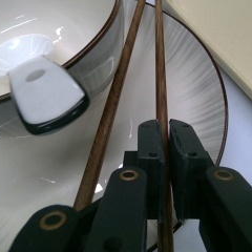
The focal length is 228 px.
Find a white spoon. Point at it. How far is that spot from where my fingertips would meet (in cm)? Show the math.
Where the fingertips would meet: at (160, 139), depth ≈ 11.2 cm
White spoon: at (40, 89), depth ≈ 6.0 cm
Ahead = object depth - fingertip depth = 6.0 - 11.2 = -5.2 cm
Right of the fingertips ≈ -3.7 cm
Down from the fingertips ≈ -1.6 cm
Straight-line distance = √(ahead² + right² + down²) = √((-5.2)² + (-3.7)² + (-1.6)²) = 6.6 cm
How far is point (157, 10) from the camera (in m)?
0.153
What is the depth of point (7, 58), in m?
0.138
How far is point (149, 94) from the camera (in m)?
0.153
